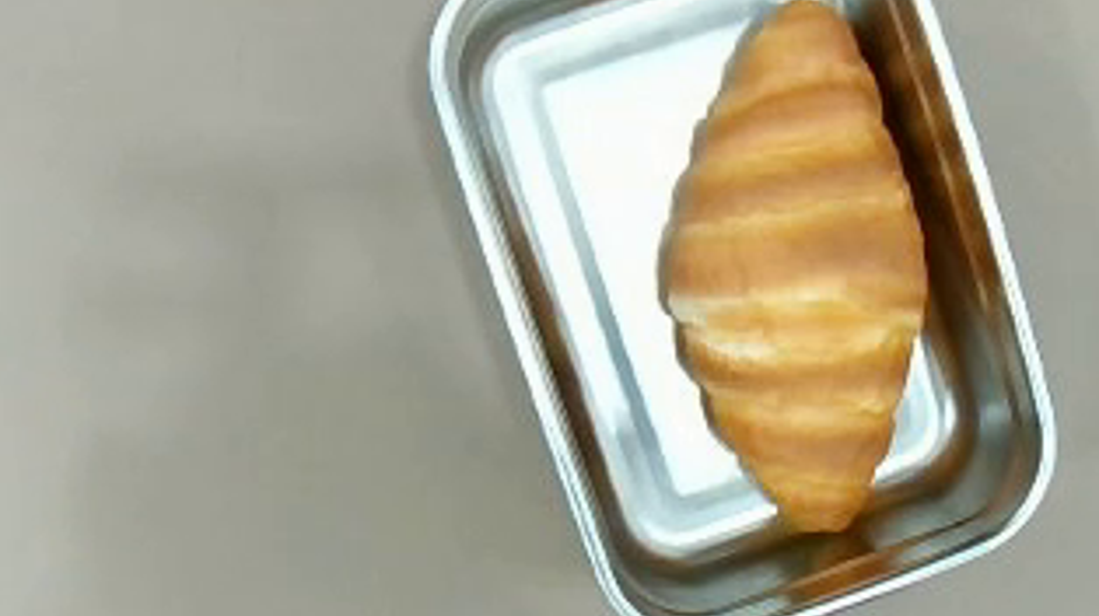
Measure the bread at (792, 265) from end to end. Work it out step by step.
Real size ≈ 12.8 cm
Edges: (734, 62), (861, 506)
Apparent size = √((861 − 734)² + (506 − 62)²) = 462 px
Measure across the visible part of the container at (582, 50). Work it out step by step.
Real size ≈ 13.3 cm
Edges: (512, 332), (985, 180)
Apparent size = √((985 − 512)² + (332 − 180)²) = 497 px
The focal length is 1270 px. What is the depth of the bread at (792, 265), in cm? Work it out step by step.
Distance from the camera = focal length × real size ÷ apparent size = 1270 × 12.8 ÷ 462 = 35.2 cm
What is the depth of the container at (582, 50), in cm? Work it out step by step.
Distance from the camera = focal length × real size ÷ apparent size = 1270 × 13.3 ÷ 497 = 34.0 cm
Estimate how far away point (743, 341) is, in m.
0.33
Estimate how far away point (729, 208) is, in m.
0.33
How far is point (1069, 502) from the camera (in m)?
0.38
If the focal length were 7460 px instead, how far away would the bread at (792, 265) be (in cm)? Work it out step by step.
Distance from the camera = focal length × real size ÷ apparent size = 7460 × 12.8 ÷ 462 = 206.7 cm
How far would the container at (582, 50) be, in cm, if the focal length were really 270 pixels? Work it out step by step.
Distance from the camera = focal length × real size ÷ apparent size = 270 × 13.3 ÷ 497 = 7.2 cm
